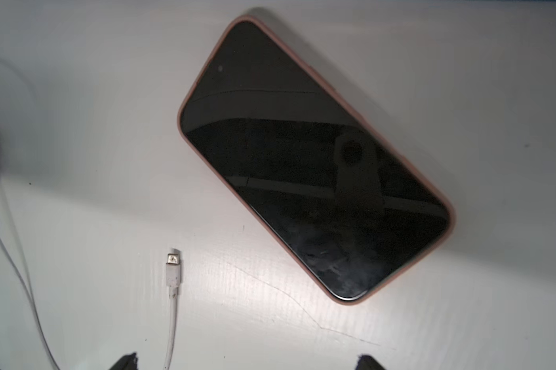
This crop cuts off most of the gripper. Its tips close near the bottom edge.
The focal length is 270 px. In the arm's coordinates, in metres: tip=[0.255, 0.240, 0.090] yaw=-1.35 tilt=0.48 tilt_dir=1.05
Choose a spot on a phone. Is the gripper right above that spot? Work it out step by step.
Phone: pixel (350, 208)
Where the gripper would land: (292, 284)
Error right in the picture ≈ 0.031 m
Error up in the picture ≈ 0.048 m
Picture right, in the arm's axes = (cos(yaw), sin(yaw)) = (cos(-1.35), sin(-1.35)) = (0.219, -0.976)
Picture up, in the arm's axes = (-sin(yaw), cos(yaw)) = (0.976, 0.219)
Move = error right × picture right + error up × picture up = 0.031 × (0.219, -0.976) + 0.048 × (0.976, 0.219) = (0.054, -0.020) m
New position = tip + move = (0.255, 0.240) + (0.054, -0.020) = (0.309, 0.220) m
Distance to move = √(0.054² + (-0.020)²) = 0.058 m
Lined up (within 0.02 m)? 0.058 ≥ 0.02, so no
